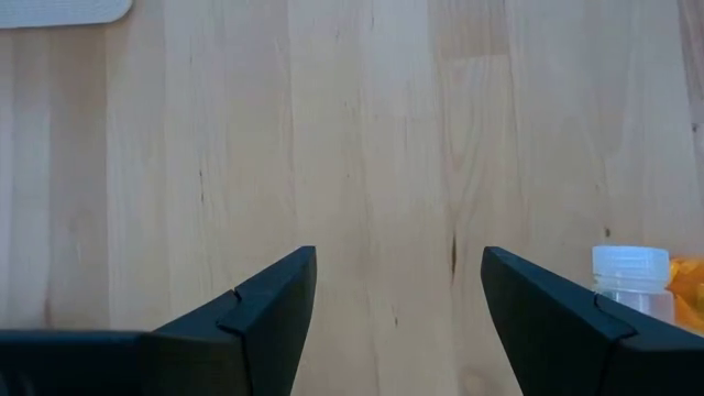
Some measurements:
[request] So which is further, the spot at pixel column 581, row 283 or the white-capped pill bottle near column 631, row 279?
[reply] the spot at pixel column 581, row 283
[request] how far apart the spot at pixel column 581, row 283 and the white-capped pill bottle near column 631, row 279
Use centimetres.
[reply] 3.1 cm
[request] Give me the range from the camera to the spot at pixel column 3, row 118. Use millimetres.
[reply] 269 mm
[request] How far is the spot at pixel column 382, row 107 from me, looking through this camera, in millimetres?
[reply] 232 mm
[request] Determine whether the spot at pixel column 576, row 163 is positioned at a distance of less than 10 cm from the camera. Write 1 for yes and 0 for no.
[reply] 0
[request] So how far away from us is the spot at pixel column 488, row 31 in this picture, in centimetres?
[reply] 22.6 cm
